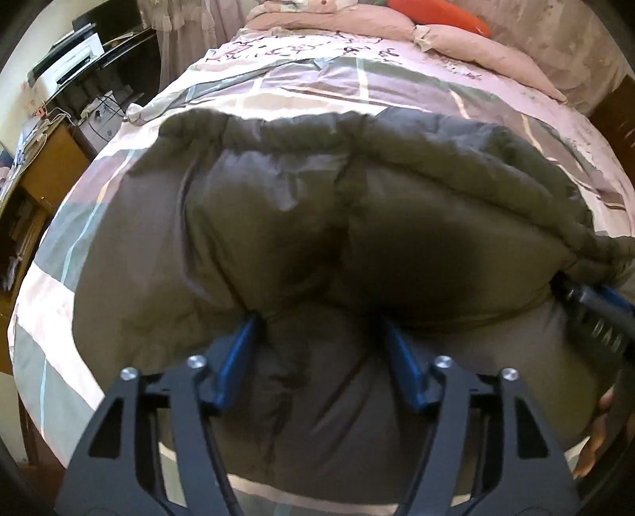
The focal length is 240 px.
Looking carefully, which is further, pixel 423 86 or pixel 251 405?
pixel 423 86

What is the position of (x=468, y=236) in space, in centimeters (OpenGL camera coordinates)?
(5.9, 0.7, -8.2)

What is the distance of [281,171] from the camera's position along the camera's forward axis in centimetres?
9.5

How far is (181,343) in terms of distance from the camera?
0.09 metres

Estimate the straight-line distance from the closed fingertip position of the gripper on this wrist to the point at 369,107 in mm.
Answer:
333

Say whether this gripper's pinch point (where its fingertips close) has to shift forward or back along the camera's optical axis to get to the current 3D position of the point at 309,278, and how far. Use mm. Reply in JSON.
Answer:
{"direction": "back", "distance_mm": 33}

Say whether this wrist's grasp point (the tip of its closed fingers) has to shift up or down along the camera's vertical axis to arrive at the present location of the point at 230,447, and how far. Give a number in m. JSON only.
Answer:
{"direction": "down", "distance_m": 0.047}

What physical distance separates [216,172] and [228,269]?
0.151ft

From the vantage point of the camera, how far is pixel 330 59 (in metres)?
0.41

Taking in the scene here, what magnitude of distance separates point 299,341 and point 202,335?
1.70 inches

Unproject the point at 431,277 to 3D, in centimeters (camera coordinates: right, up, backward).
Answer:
(4.5, -0.9, -8.9)

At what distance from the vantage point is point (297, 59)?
1.384 feet

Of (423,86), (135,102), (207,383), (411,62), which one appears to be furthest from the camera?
(135,102)

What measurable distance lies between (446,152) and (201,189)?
4.32 inches

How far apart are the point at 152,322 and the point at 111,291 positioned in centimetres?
3.4

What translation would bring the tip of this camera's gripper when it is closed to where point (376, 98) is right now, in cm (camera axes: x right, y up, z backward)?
(9.7, 29.0, -20.7)

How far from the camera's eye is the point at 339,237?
9.2cm

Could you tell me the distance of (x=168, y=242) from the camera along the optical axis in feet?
0.33

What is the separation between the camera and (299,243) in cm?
9.1

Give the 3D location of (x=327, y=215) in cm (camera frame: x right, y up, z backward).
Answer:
(0.4, 1.4, -8.8)

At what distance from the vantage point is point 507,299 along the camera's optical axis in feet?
0.28

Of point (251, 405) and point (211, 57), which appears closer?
point (251, 405)

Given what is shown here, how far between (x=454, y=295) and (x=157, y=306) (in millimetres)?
131

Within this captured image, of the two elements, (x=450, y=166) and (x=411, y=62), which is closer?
(x=450, y=166)

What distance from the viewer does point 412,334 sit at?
3.78 inches

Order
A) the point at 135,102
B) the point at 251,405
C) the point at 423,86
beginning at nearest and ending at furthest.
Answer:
the point at 251,405 < the point at 423,86 < the point at 135,102

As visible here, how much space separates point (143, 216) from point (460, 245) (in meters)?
0.15
